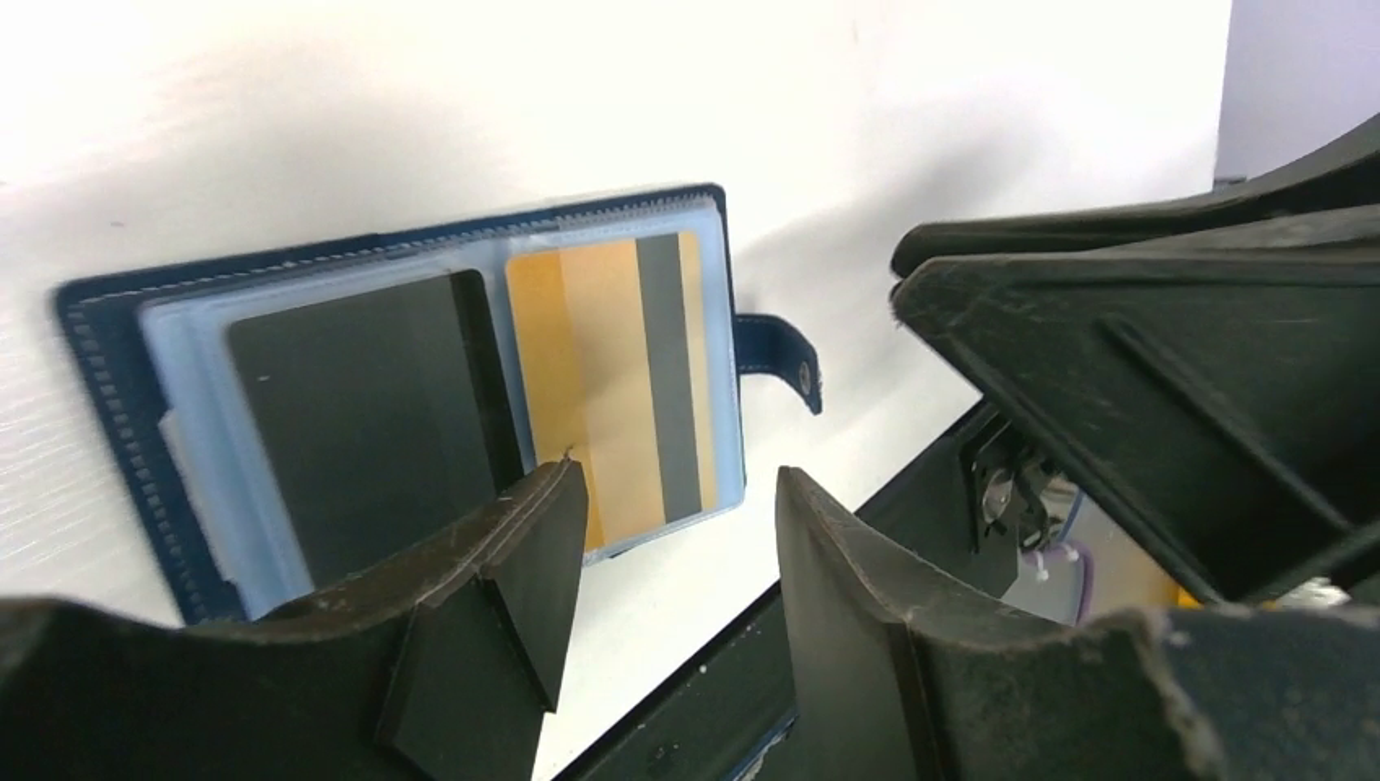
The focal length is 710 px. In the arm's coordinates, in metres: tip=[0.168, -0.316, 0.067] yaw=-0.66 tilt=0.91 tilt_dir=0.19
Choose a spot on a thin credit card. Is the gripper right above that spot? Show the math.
Thin credit card: at (606, 296)
Spot straight below the gripper: (562, 425)
Gap right in the image ≈ 0.013 m
Gap up in the image ≈ 0.033 m
Image right, in the arm's axes = (cos(yaw), sin(yaw)) = (cos(-0.66), sin(-0.66)) = (0.790, -0.613)
Image up, in the arm's axes = (-sin(yaw), cos(yaw)) = (0.613, 0.790)
Move = gap right × image right + gap up × image up = 0.013 × (0.790, -0.613) + 0.033 × (0.613, 0.790) = (0.030, 0.018) m
Target = tip + move = (0.168, -0.316) + (0.030, 0.018) = (0.198, -0.298) m
Distance to move = √(0.030² + 0.018²) = 0.035 m
Lined up (within 0.02 m)? 0.035 ≥ 0.02, so no
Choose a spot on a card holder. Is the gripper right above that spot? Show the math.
Card holder: at (337, 383)
Spot straight below the gripper: (562, 425)
Gap right in the image ≈ -0.053 m
Gap up in the image ≈ 0.020 m
Image right, in the arm's axes = (cos(yaw), sin(yaw)) = (cos(-0.66), sin(-0.66)) = (0.790, -0.613)
Image up, in the arm's axes = (-sin(yaw), cos(yaw)) = (0.613, 0.790)
Move = gap right × image right + gap up × image up = -0.053 × (0.790, -0.613) + 0.020 × (0.613, 0.790) = (-0.030, 0.048) m
Target = tip + move = (0.168, -0.316) + (-0.030, 0.048) = (0.138, -0.268) m
Distance to move = √((-0.030)² + 0.048²) = 0.057 m
Lined up (within 0.02 m)? 0.057 ≥ 0.02, so no
